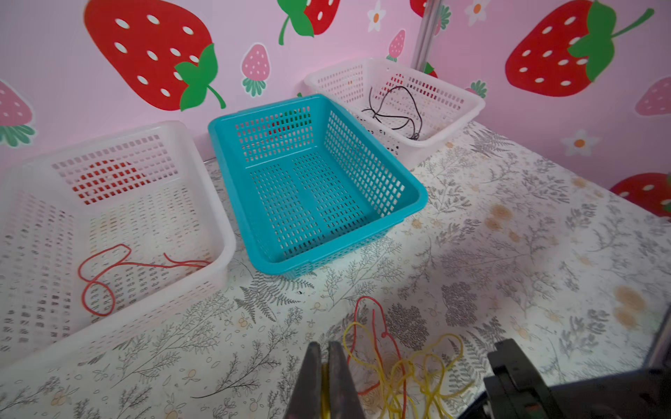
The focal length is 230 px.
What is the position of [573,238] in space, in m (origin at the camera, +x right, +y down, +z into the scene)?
(0.448, 0.031, 0.424)

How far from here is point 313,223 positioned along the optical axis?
1.427 ft

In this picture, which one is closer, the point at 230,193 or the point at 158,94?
the point at 230,193

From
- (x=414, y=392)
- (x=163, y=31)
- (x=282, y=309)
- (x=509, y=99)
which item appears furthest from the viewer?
(x=509, y=99)

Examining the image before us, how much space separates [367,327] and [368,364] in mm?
43

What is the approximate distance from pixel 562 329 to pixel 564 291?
0.07 meters

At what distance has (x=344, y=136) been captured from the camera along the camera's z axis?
1.583 ft

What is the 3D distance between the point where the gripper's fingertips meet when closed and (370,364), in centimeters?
25.2

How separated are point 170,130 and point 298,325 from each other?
1.350ft

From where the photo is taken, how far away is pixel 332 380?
0.07 meters

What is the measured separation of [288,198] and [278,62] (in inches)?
12.08

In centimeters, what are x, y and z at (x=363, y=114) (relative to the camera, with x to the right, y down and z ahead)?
(7.4, -19.2, 45.8)

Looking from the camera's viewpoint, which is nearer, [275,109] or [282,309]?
[282,309]

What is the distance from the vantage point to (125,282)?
36.1cm

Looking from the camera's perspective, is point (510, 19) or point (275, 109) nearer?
point (275, 109)

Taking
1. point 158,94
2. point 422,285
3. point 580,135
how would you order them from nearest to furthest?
point 422,285
point 158,94
point 580,135

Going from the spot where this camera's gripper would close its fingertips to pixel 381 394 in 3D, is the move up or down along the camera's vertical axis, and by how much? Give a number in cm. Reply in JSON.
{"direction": "down", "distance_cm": 14.8}

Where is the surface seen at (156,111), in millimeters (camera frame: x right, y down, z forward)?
(-332, -200, 461)

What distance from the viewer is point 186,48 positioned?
430mm

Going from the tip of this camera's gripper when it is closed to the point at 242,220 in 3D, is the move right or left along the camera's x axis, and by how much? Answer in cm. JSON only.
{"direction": "left", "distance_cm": 10.9}

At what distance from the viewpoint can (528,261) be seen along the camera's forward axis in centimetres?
39.6

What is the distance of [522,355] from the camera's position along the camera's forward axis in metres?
0.14

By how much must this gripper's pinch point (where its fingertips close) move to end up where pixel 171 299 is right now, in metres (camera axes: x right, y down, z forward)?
(-0.165, 0.028, 0.158)

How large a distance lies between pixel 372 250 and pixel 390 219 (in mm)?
108

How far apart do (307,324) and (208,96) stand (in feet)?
1.55

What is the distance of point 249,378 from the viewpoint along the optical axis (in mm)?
296

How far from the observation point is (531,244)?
416 mm
